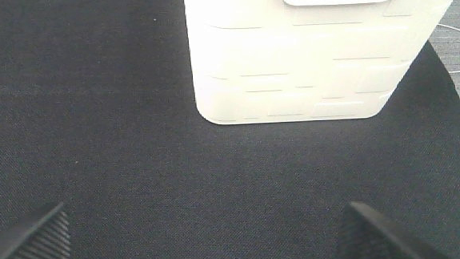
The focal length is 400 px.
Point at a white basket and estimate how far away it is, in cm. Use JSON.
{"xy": [300, 54], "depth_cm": 35.9}
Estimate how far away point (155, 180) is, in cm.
40.4
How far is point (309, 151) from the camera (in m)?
0.425
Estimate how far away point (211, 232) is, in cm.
37.0
